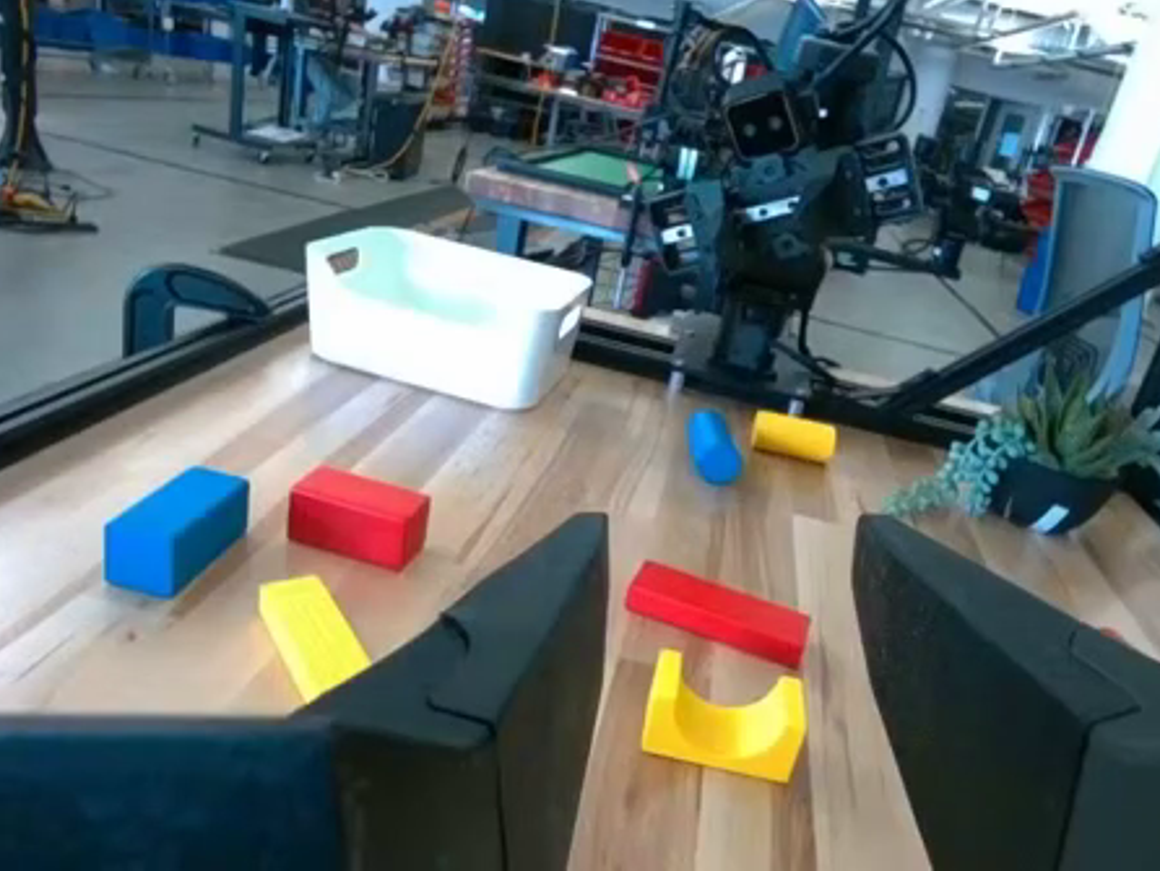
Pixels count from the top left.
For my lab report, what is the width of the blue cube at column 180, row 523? Best guess: 3.9 cm.
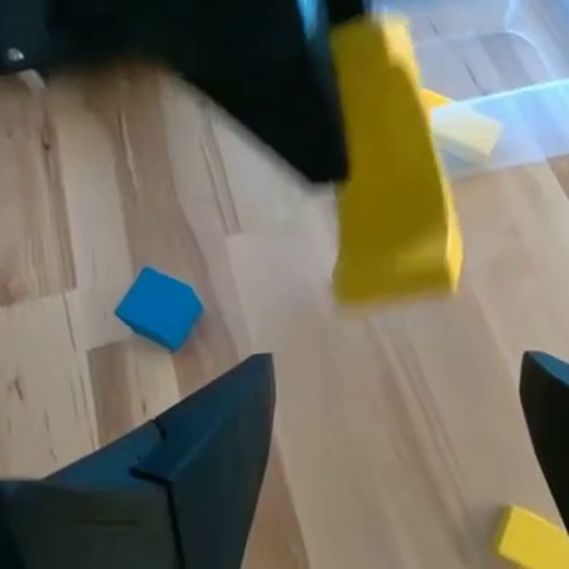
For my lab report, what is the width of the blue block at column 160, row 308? Best guess: 3.8 cm.
